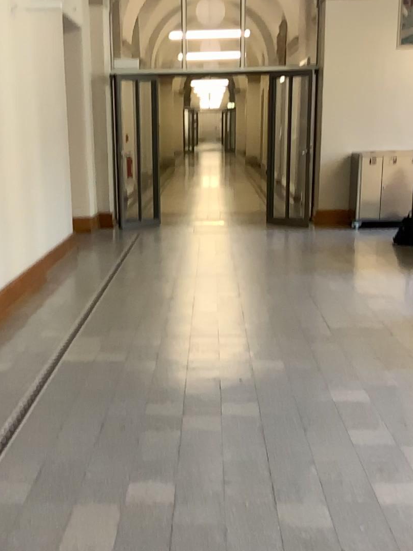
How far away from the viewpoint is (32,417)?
4143 mm

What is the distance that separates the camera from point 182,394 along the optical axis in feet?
14.7

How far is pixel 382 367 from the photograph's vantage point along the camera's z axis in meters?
4.88

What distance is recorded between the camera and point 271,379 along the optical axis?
4.71 metres

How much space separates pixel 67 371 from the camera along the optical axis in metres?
4.86

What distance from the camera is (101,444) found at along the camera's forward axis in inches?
150

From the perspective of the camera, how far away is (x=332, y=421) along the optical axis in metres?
4.08
